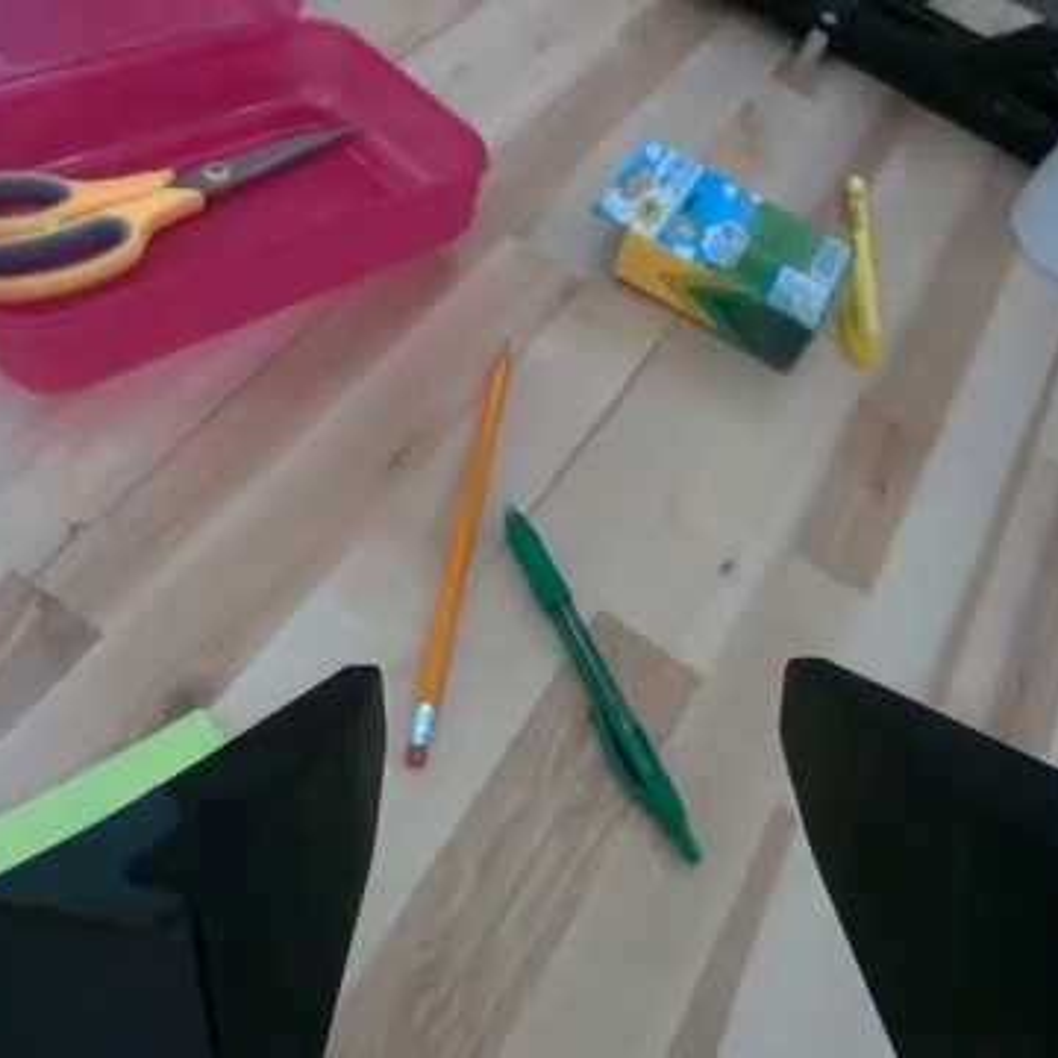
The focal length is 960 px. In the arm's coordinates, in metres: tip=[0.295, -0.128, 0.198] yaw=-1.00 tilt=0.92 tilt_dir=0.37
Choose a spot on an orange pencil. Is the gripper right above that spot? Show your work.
Orange pencil: at (433, 671)
Spot straight below the gripper: (349, 961)
Offset right in the picture ≈ 0.022 m
Offset up in the picture ≈ 0.095 m
Picture right, in the arm's axes = (cos(yaw), sin(yaw)) = (cos(-1.00), sin(-1.00)) = (0.540, -0.841)
Picture up, in the arm's axes = (-sin(yaw), cos(yaw)) = (0.841, 0.540)
Move = offset right × picture right + offset up × picture up = 0.022 × (0.540, -0.841) + 0.095 × (0.841, 0.540) = (0.092, 0.033) m
Goal = tip + move = (0.295, -0.128) + (0.092, 0.033) = (0.387, -0.095) m
Length of the move = √(0.092² + 0.033²) = 0.098 m
Lined up (within 0.02 m)? 0.098 ≥ 0.02, so no
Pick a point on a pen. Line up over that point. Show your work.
Pen: at (621, 736)
Spot straight below the gripper: (349, 961)
Offset right in the picture ≈ 0.089 m
Offset up in the picture ≈ 0.075 m
Picture right, in the arm's axes = (cos(yaw), sin(yaw)) = (cos(-1.00), sin(-1.00)) = (0.540, -0.841)
Picture up, in the arm's axes = (-sin(yaw), cos(yaw)) = (0.841, 0.540)
Move = offset right × picture right + offset up × picture up = 0.089 × (0.540, -0.841) + 0.075 × (0.841, 0.540) = (0.111, -0.034) m
Goal = tip + move = (0.295, -0.128) + (0.111, -0.034) = (0.406, -0.162) m
Length of the move = √(0.111² + (-0.034)²) = 0.116 m
Lined up before moving (within 0.02 m)? 0.116 ≥ 0.02, so no
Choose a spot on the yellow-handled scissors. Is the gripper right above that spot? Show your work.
Yellow-handled scissors: at (60, 230)
Spot straight below the gripper: (349, 961)
Offset right in the picture ≈ -0.140 m
Offset up in the picture ≈ 0.267 m
Picture right, in the arm's axes = (cos(yaw), sin(yaw)) = (cos(-1.00), sin(-1.00)) = (0.540, -0.841)
Picture up, in the arm's axes = (-sin(yaw), cos(yaw)) = (0.841, 0.540)
Move = offset right × picture right + offset up × picture up = -0.140 × (0.540, -0.841) + 0.267 × (0.841, 0.540) = (0.149, 0.262) m
Goal = tip + move = (0.295, -0.128) + (0.149, 0.262) = (0.444, 0.134) m
Length of the move = √(0.149² + 0.262²) = 0.301 m
Lined up (within 0.02 m)? 0.301 ≥ 0.02, so no
